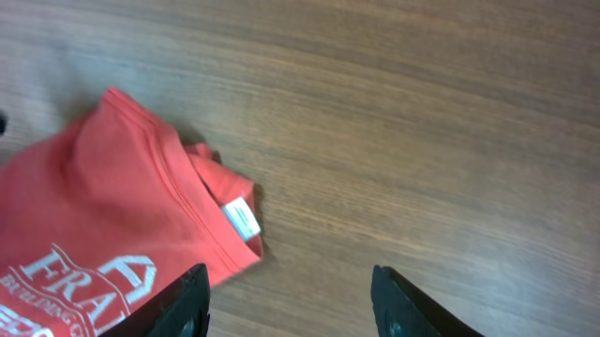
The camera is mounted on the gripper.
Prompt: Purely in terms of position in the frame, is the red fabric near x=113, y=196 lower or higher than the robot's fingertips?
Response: higher

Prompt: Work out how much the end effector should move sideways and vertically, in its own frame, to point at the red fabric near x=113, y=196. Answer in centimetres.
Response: left: 14.0 cm; down: 4.4 cm

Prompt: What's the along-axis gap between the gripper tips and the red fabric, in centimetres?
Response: 12.7 cm

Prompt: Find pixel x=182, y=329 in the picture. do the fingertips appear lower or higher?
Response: higher

